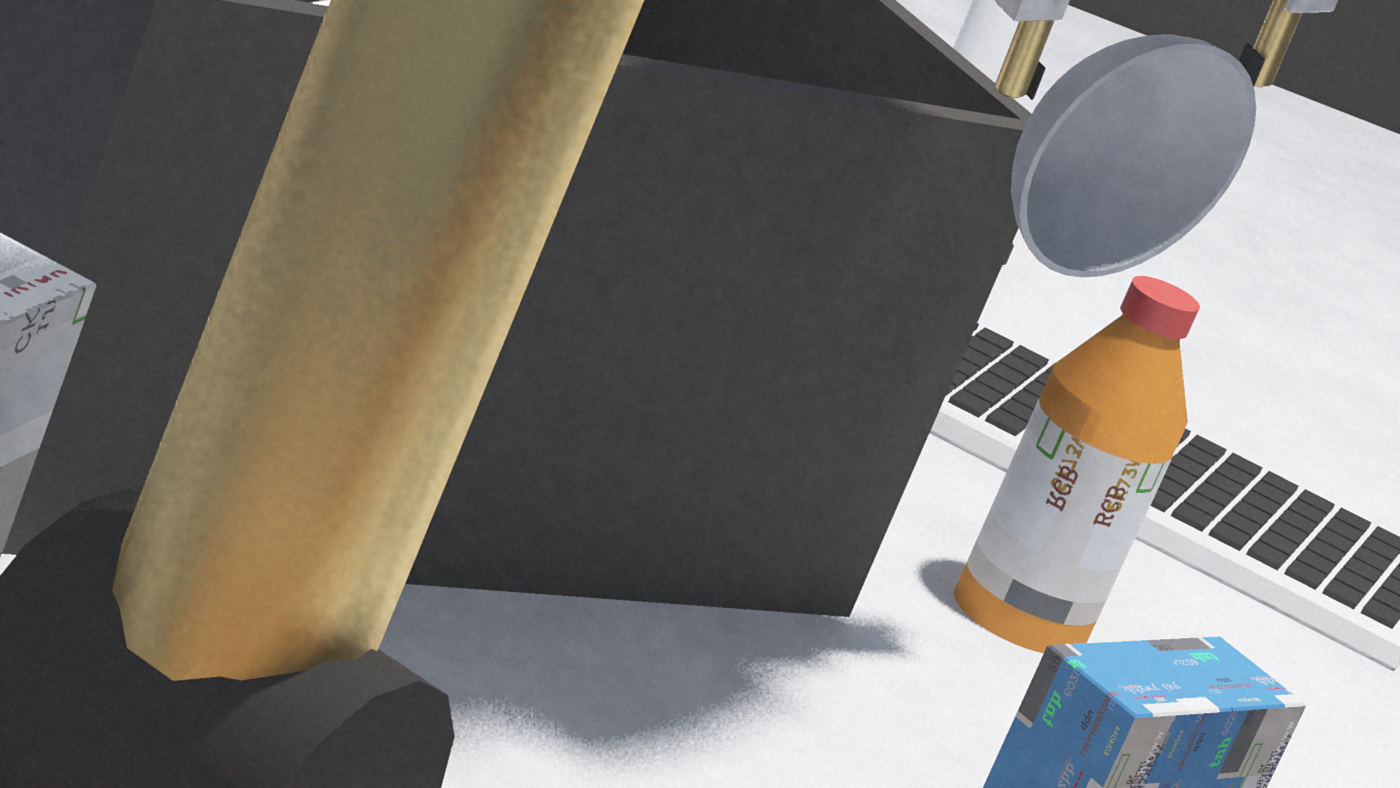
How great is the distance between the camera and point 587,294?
5.433ft

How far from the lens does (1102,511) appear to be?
5.993ft

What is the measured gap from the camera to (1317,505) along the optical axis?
82.19 inches

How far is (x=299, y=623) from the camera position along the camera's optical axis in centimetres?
126.0

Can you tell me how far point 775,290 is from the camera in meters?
1.701

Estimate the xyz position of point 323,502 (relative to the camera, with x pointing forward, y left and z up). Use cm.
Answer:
(124.4, 10.5, -3.0)

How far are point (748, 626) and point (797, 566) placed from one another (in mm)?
34

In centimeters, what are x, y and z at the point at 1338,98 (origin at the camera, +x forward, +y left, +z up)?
(281.5, -40.2, 18.6)

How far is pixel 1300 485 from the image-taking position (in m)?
2.157

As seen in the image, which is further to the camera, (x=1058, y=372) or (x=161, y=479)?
(x=1058, y=372)

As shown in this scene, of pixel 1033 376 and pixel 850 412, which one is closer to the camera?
pixel 850 412

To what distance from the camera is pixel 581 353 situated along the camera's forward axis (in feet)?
5.476

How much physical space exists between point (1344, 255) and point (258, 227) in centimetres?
138.3

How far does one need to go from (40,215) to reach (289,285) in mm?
342

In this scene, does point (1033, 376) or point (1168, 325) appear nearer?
point (1168, 325)

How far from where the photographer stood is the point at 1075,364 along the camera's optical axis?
182.6cm

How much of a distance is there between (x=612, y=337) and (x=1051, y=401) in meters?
0.237
